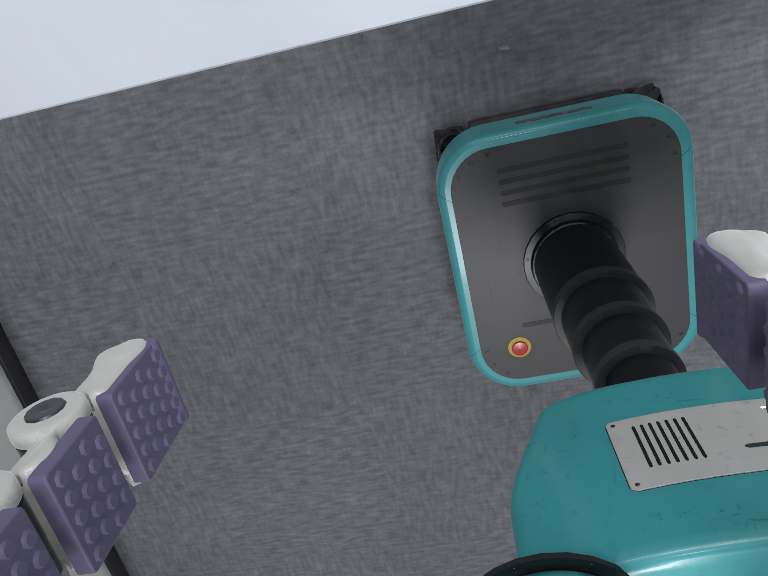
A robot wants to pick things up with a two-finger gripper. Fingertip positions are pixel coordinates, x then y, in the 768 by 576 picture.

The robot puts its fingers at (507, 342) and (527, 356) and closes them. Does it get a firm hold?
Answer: Yes

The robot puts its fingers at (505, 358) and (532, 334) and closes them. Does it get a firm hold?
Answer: Yes

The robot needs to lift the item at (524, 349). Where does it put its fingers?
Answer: [[506, 350], [533, 343]]

